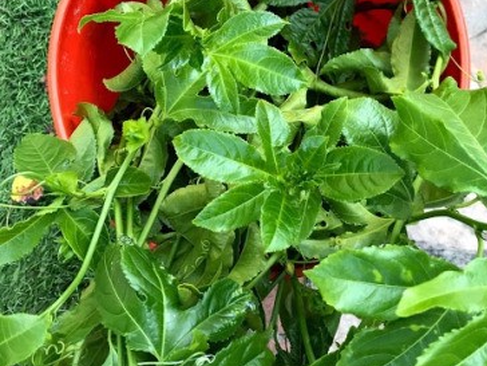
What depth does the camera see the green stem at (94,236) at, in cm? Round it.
approximately 84 cm
